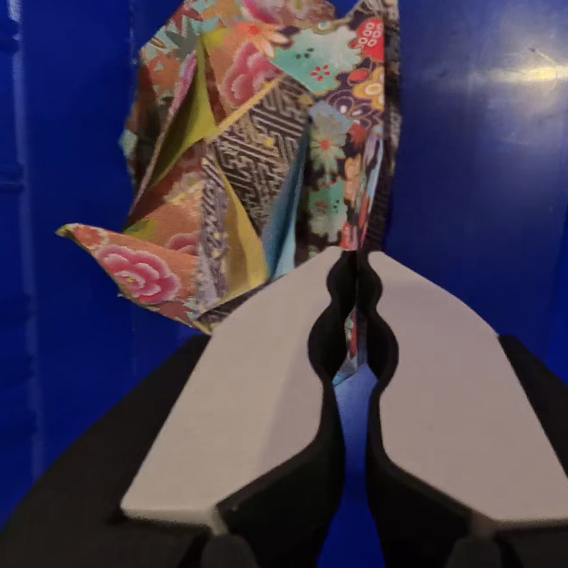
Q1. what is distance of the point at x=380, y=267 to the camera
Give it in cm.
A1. Estimated at 11.4cm.

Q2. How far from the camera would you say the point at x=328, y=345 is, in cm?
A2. About 9.8cm from the camera.

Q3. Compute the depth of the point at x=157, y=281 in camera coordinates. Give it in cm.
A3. Roughly 19.2cm.

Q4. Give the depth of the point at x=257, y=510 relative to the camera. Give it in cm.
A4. The point at x=257, y=510 sits about 6.6cm away.

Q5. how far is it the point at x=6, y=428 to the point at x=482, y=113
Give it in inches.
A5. Approximately 8.2in.

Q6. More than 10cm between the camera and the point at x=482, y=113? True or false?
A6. true

